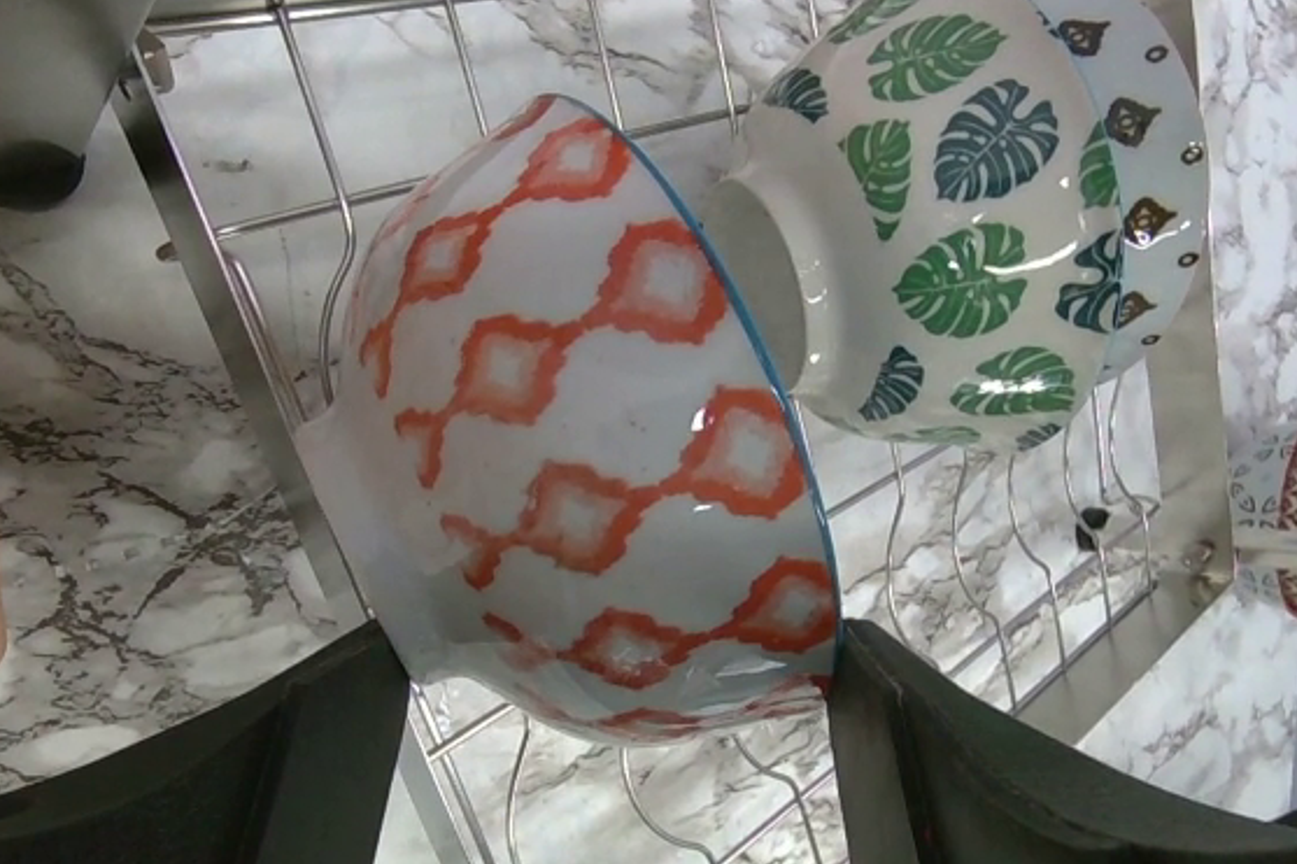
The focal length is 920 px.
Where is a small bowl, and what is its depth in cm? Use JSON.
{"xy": [560, 466], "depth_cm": 11.3}
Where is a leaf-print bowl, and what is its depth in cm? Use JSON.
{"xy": [911, 241], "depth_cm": 18.8}
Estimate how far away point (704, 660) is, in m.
0.12
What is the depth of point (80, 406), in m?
0.20
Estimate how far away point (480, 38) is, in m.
0.25
